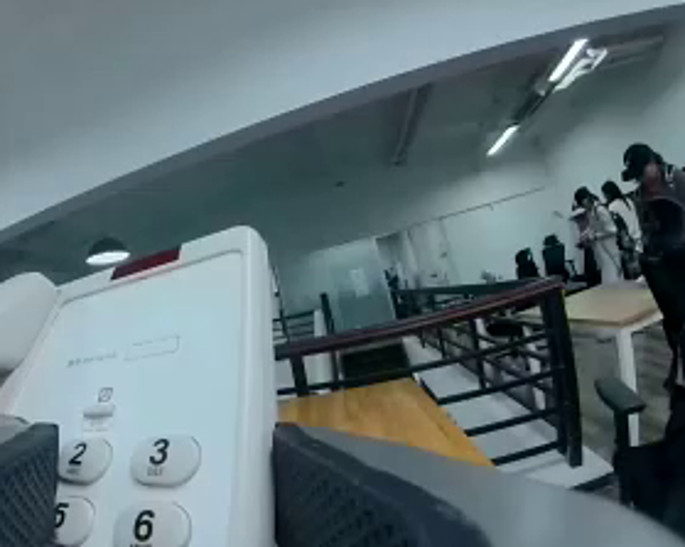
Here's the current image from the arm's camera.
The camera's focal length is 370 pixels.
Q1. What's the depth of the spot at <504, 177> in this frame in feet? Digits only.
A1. 24

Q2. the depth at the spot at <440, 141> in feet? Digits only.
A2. 22

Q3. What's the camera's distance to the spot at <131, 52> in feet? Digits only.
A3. 6

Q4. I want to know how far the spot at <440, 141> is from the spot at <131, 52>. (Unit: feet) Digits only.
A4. 19

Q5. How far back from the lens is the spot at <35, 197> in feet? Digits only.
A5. 6

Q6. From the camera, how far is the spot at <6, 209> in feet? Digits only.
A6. 6

